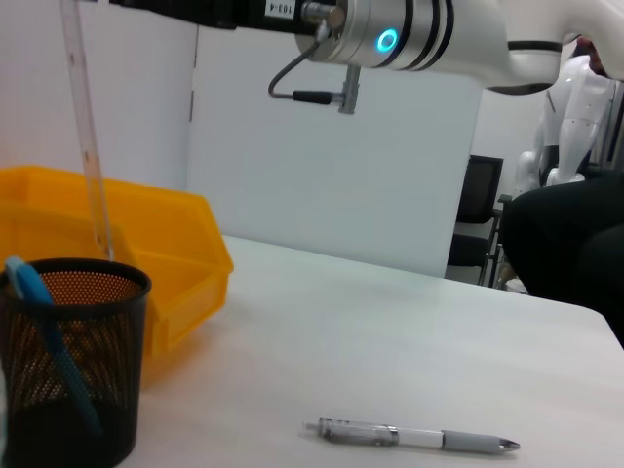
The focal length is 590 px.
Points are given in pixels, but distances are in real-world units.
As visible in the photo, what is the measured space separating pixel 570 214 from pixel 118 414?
106.1 cm

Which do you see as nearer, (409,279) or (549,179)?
(409,279)

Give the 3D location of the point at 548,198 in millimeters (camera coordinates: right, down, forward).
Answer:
(494, -77, 1218)

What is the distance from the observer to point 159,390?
43.7cm

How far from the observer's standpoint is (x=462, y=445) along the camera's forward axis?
0.408m

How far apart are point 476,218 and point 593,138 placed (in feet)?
3.266

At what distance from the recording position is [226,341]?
0.532 m

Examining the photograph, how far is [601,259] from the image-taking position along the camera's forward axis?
1028 mm

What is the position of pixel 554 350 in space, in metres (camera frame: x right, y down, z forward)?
(0.254, 0.117, 0.612)

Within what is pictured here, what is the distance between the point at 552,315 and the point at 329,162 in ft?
1.153

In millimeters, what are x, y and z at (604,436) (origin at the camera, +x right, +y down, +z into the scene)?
(227, 153, 457)

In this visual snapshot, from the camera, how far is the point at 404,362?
538mm

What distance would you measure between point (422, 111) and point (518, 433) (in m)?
0.467

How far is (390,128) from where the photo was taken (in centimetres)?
80.7

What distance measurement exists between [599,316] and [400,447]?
0.454 m

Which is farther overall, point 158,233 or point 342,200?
point 342,200

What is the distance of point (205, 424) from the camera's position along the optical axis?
401 mm

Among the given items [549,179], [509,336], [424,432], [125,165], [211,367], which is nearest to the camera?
[424,432]

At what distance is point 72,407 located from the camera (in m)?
0.319

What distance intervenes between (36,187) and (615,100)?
1985mm

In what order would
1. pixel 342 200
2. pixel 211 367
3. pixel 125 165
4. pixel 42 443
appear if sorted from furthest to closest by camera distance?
pixel 342 200
pixel 125 165
pixel 211 367
pixel 42 443

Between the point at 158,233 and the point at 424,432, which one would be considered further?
the point at 158,233

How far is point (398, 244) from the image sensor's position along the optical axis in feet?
2.739
